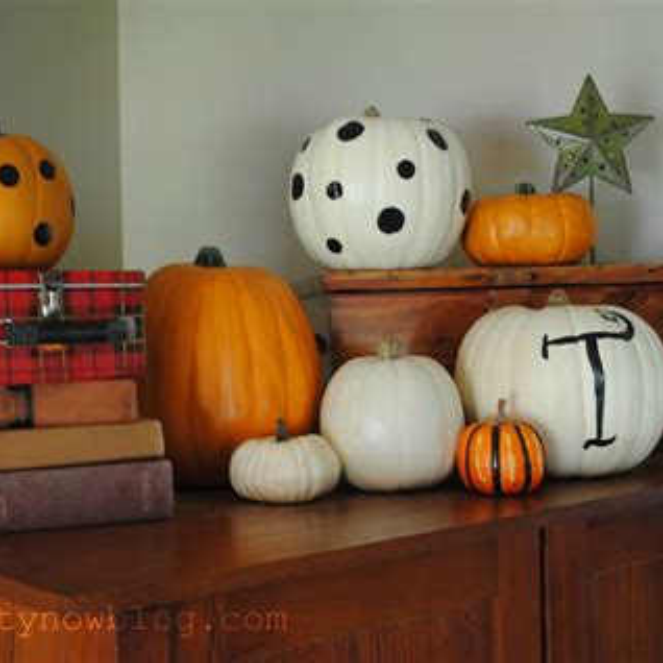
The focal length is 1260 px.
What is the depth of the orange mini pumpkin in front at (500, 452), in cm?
149.8
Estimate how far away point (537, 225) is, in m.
1.78
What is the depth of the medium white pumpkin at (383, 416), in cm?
151.7
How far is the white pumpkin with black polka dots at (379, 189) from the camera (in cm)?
170.6
